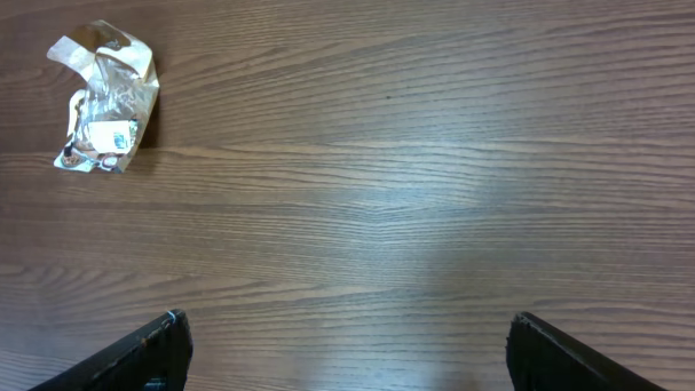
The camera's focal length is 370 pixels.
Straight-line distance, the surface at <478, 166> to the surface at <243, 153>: 0.275m.
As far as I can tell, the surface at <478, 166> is 0.396m from the camera.
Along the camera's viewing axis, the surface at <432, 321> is 0.398m out.
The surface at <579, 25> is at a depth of 0.381m.
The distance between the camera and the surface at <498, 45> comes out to 0.398m.
